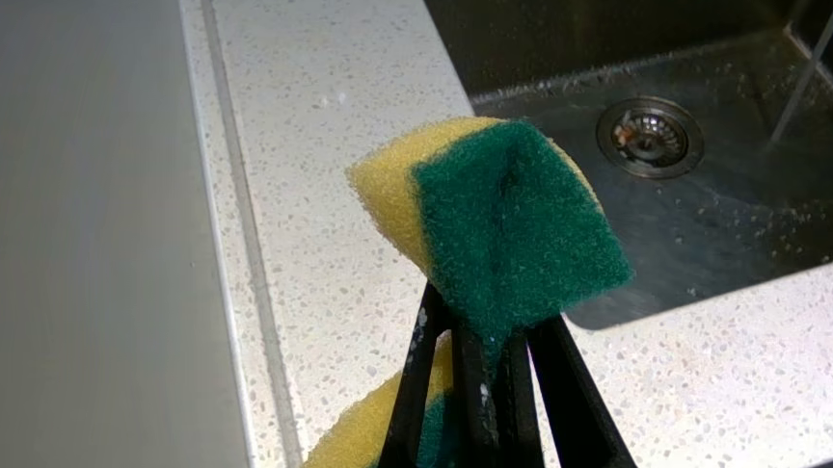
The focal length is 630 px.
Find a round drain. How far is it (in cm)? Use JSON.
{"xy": [652, 145], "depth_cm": 67.3}
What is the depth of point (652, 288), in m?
0.594
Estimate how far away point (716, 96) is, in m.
0.703
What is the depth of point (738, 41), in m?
0.738
